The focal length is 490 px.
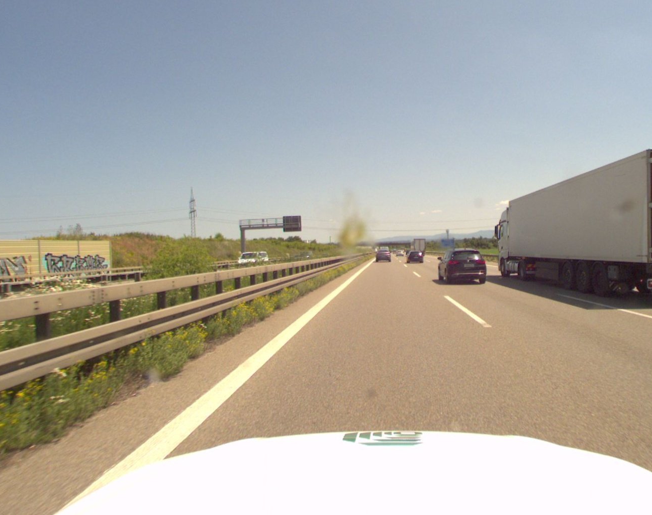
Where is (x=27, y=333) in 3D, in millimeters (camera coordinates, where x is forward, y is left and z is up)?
(5626, 3156, -800)

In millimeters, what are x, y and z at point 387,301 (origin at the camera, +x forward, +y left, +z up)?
(14917, -1969, -1343)

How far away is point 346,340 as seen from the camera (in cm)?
847

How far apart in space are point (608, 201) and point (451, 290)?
265 inches

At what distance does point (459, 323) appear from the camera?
10019 mm

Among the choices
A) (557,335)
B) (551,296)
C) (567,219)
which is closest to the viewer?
(557,335)

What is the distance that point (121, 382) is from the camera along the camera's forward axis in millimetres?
5582

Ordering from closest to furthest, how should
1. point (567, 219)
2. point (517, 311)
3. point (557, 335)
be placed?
point (557, 335), point (517, 311), point (567, 219)

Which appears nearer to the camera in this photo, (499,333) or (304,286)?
(499,333)

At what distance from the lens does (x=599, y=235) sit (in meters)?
14.3

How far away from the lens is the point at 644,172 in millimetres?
11725

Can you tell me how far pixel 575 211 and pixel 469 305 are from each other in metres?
6.18

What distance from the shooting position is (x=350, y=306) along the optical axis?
1404 cm

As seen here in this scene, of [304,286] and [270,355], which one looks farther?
[304,286]

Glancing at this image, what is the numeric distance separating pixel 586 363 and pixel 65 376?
6.05m

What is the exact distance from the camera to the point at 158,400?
17.5 feet

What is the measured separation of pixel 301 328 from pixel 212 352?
259 centimetres

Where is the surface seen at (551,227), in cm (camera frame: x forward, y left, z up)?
(1862, -906, 118)

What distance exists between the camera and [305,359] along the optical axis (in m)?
7.16

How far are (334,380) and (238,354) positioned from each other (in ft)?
6.75

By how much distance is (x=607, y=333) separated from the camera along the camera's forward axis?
8375mm

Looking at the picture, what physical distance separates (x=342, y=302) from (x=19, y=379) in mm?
11022

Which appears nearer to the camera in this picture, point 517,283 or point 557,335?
point 557,335
